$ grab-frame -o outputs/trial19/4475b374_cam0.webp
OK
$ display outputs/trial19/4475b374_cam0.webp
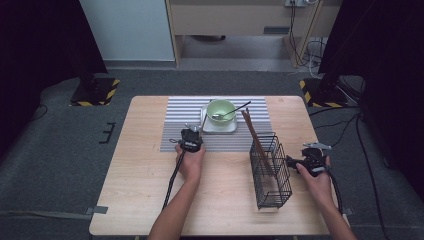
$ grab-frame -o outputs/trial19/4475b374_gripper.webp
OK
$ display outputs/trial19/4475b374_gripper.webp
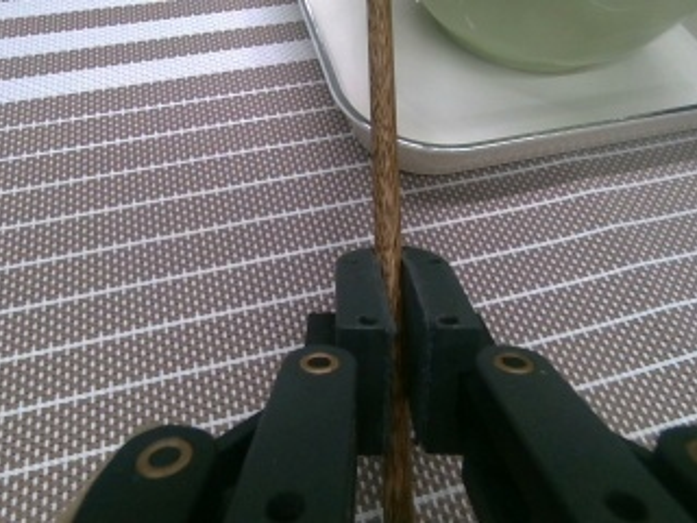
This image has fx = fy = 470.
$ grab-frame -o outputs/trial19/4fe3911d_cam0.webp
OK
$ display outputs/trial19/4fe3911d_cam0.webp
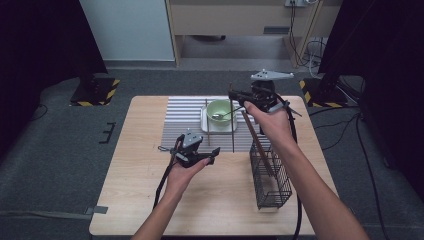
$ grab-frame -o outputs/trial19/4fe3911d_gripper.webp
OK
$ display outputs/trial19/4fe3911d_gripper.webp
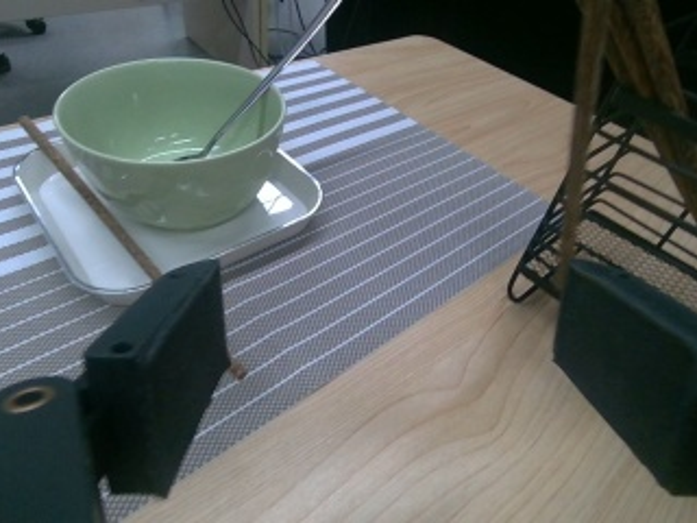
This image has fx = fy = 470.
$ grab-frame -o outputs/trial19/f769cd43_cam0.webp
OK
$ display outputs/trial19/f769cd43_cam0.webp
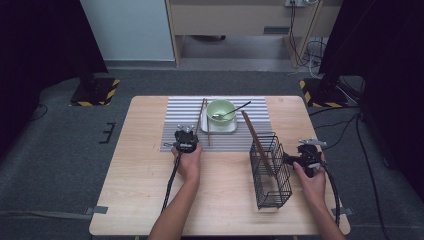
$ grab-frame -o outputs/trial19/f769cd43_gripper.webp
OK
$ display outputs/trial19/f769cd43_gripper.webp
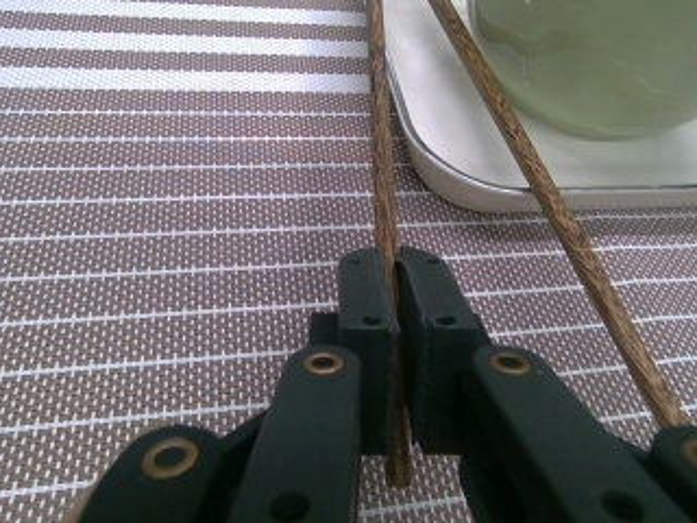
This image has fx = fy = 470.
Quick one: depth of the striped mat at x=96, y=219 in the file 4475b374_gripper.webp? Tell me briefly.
The camera is 5.0 in from the striped mat at x=96, y=219 in the file 4475b374_gripper.webp.
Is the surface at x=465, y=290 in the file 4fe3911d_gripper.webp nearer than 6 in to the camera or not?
No.
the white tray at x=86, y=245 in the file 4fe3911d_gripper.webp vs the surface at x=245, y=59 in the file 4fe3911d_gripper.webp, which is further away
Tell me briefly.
The surface at x=245, y=59 in the file 4fe3911d_gripper.webp sits farther back.
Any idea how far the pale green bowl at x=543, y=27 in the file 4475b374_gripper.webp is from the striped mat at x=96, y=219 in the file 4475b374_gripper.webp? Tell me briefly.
Around 5.4 in, point to point.
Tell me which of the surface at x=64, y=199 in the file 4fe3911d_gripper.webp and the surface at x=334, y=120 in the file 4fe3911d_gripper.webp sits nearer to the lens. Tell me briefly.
That's the surface at x=64, y=199 in the file 4fe3911d_gripper.webp.
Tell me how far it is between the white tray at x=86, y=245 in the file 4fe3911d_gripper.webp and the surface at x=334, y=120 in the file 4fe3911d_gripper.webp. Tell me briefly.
~8.7 in
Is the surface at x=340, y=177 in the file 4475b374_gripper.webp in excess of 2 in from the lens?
Yes.
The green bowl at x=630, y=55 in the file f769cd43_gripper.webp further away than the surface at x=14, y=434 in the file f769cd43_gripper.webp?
Yes.
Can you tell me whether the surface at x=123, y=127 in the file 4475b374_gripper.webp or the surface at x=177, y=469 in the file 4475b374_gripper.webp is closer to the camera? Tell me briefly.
That's the surface at x=177, y=469 in the file 4475b374_gripper.webp.
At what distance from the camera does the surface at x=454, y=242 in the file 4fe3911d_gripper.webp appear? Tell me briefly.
12.1 in or so.
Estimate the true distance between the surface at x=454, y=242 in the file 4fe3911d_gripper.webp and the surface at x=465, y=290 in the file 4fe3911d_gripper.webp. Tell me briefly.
The distance is about 1.6 in.
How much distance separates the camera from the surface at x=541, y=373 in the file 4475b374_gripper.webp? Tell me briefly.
The depth is 2.7 in.
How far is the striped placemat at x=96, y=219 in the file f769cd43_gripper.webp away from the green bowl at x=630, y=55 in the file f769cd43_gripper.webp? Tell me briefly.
6.2 in or so.
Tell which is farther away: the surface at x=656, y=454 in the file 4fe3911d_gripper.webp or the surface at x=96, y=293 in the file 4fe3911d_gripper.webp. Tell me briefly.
Looks like the surface at x=96, y=293 in the file 4fe3911d_gripper.webp.
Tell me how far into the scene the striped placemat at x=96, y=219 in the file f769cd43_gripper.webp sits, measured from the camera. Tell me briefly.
It's about 5.2 in away.
